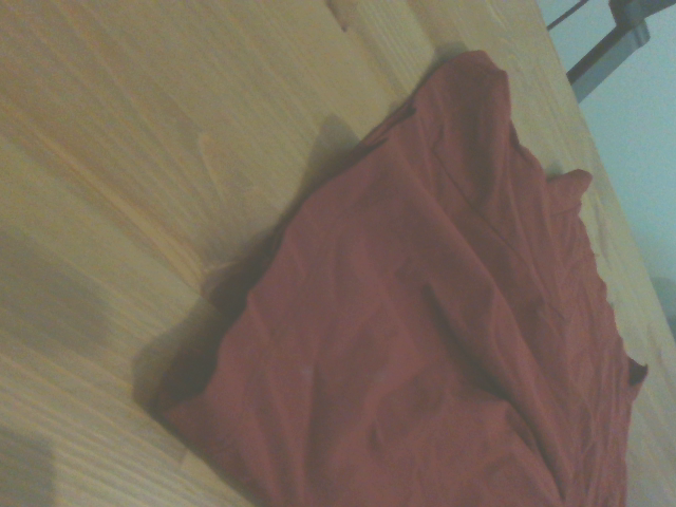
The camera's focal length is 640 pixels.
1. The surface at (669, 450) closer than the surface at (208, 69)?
no
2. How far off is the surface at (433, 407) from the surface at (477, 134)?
140 mm
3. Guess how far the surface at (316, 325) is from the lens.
229 mm
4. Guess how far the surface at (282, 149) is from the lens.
234 mm
